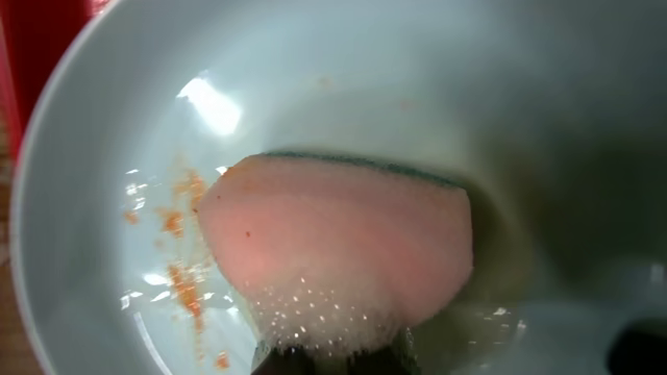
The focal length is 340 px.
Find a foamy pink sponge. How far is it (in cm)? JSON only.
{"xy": [339, 238], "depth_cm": 7.3}
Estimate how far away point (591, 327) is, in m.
0.098
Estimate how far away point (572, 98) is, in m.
0.082
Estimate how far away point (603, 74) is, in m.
0.078
